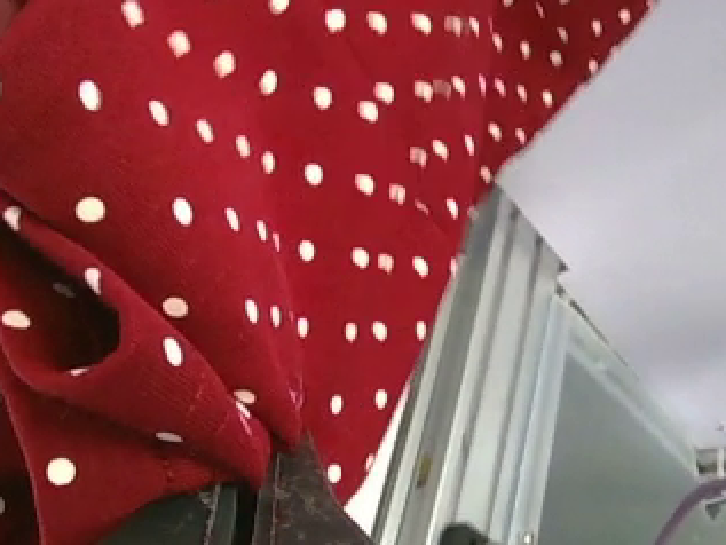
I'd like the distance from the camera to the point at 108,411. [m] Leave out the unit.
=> 0.10
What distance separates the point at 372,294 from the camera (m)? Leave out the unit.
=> 0.17
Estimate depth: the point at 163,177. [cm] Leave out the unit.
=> 11
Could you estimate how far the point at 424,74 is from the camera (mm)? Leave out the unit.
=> 185
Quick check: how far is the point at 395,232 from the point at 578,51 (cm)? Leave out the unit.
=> 11
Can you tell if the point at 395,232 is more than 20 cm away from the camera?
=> No.
